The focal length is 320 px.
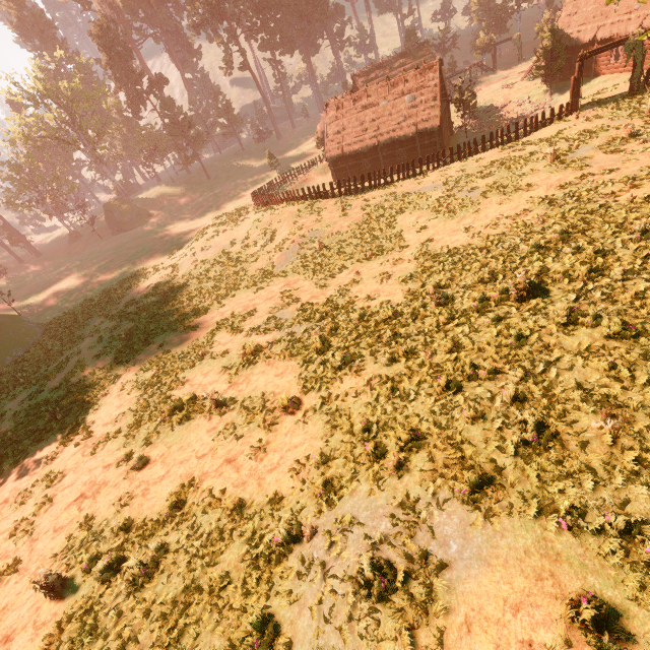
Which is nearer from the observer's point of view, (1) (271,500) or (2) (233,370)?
(1) (271,500)

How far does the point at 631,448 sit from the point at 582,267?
6.12 meters

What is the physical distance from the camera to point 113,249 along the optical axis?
46438 mm

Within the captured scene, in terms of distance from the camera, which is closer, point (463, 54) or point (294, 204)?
point (294, 204)

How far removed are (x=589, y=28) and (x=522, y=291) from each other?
133 feet

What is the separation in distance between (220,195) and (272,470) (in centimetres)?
5304

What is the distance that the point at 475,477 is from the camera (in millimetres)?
5492

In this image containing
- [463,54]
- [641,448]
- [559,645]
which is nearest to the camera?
[559,645]

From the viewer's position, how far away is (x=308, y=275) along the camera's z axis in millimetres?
19984

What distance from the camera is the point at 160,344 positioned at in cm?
1862

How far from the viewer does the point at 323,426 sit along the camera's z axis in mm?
9172

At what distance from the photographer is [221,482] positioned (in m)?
9.12

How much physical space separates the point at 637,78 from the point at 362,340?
2944cm

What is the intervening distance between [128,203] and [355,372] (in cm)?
6251

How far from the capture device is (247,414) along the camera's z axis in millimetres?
11047

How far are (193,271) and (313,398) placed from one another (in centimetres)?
2084

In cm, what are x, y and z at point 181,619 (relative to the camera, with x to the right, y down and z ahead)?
(-276, 564, 624)

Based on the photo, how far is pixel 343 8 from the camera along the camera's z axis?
65750 millimetres

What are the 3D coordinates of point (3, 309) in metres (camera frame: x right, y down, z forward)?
(-39.78, -1.95, 40.22)

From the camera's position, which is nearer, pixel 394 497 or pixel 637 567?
pixel 637 567

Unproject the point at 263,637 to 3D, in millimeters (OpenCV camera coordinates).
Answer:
(-1027, 5221, 5434)

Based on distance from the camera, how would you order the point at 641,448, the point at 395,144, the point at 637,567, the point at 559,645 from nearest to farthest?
the point at 559,645
the point at 637,567
the point at 641,448
the point at 395,144

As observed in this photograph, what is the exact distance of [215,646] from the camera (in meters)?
5.65
